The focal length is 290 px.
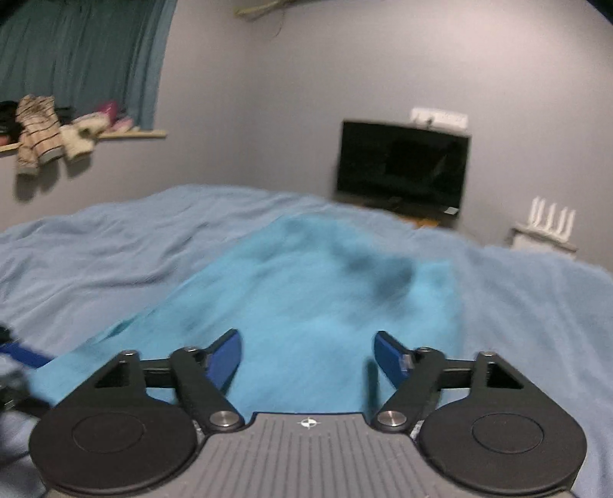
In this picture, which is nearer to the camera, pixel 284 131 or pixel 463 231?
pixel 463 231

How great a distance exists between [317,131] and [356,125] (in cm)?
34.7

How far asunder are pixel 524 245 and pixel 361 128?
1.28 metres

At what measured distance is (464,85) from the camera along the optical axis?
1382 millimetres

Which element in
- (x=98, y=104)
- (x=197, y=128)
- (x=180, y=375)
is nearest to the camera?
(x=180, y=375)

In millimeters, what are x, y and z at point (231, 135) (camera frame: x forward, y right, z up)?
(2340, -741, 1229)

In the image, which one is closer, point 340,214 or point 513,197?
point 340,214

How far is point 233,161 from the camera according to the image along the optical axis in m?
2.42

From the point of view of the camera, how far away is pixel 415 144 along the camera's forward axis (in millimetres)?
1612

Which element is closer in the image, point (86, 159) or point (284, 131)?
point (86, 159)

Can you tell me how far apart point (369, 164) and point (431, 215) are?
0.53 m

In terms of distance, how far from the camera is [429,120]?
5.163ft

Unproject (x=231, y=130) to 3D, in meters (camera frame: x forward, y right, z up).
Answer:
(2.315, -0.747, 1.279)

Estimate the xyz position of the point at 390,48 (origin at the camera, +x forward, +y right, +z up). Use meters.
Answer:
(1.526, 0.560, 1.586)

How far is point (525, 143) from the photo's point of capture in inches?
50.42

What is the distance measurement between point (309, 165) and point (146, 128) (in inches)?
50.93

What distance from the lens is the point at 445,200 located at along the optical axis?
161.5 centimetres

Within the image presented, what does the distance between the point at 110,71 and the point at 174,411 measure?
7.875 ft

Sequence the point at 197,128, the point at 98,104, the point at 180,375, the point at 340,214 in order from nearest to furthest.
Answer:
the point at 180,375
the point at 340,214
the point at 98,104
the point at 197,128

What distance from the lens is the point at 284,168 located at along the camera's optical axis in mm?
2192

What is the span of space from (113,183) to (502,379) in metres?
2.15

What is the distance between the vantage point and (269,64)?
2.01m

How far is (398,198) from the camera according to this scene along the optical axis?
176.2cm
